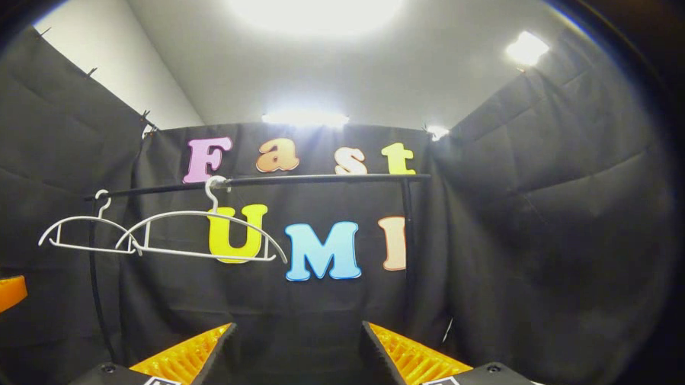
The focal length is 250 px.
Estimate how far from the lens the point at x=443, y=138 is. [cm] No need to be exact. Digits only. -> 130
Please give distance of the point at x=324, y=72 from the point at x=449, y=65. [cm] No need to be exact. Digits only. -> 140
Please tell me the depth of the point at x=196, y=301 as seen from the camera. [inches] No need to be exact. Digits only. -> 34
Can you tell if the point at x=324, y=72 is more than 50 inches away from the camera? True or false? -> True.
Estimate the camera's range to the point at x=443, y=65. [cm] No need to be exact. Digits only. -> 222
